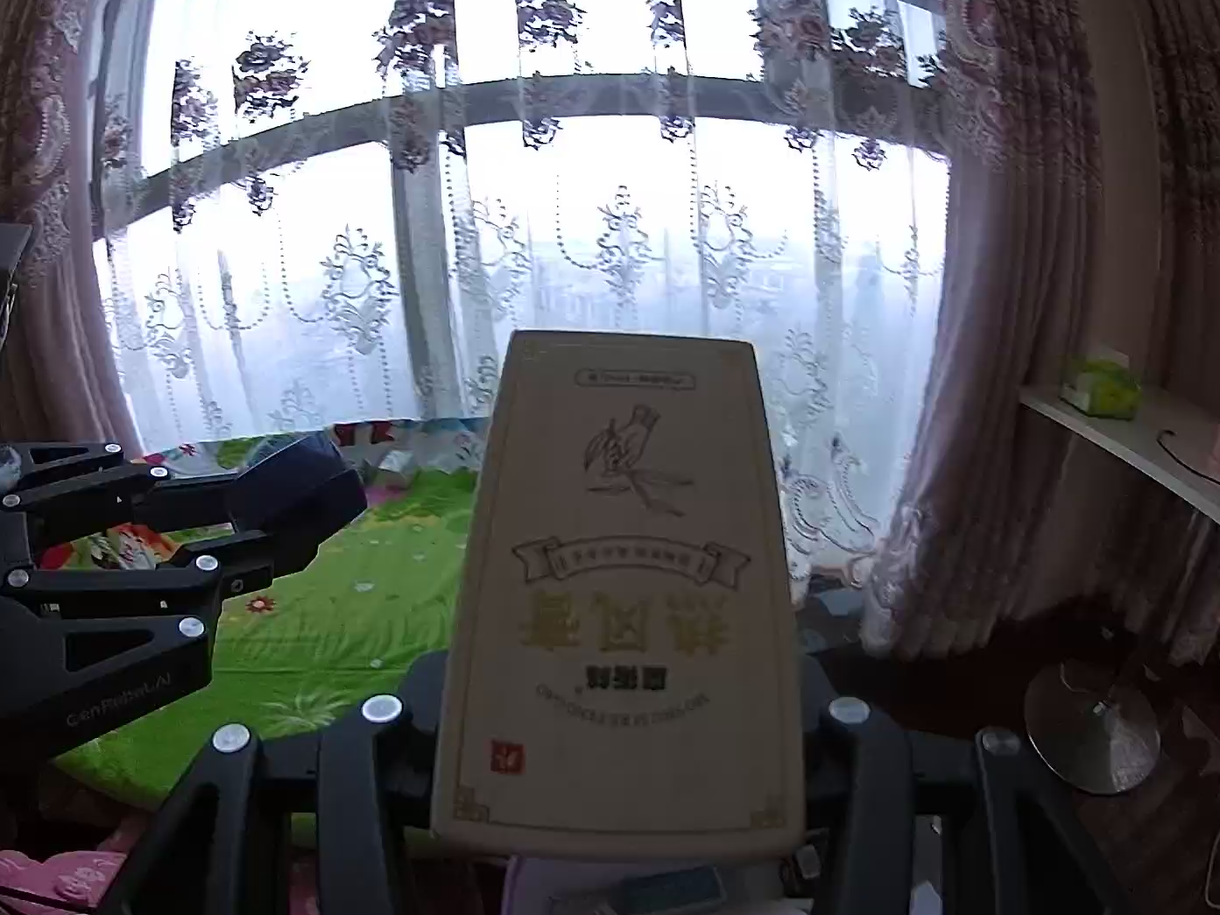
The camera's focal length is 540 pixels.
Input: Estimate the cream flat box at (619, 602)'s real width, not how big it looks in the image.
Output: About 51 mm
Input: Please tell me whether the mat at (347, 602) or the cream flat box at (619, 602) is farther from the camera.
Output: The mat
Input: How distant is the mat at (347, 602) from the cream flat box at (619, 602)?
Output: About 504 mm
